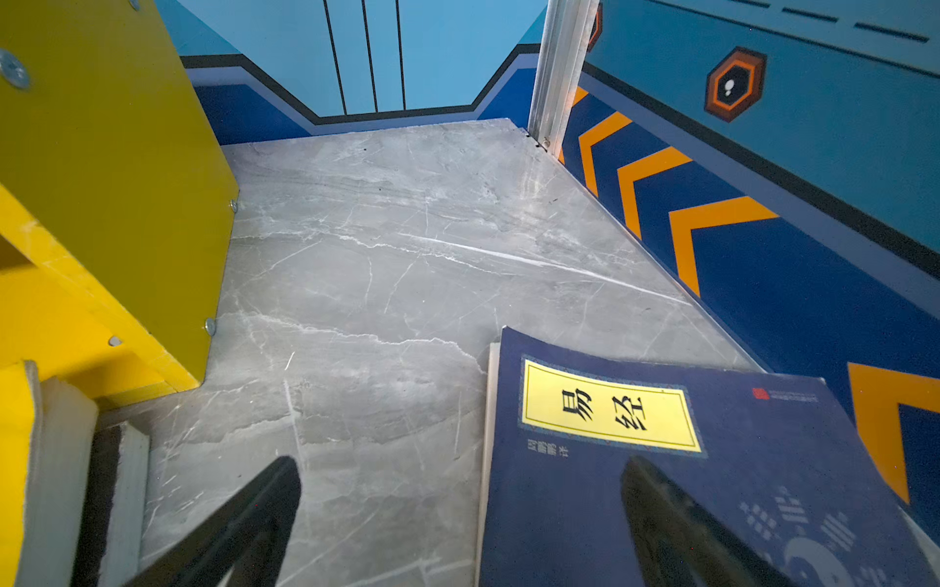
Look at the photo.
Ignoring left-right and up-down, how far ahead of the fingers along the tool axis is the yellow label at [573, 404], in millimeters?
66
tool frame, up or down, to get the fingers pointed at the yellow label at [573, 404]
down
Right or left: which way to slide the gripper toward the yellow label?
right
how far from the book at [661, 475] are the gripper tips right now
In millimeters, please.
53
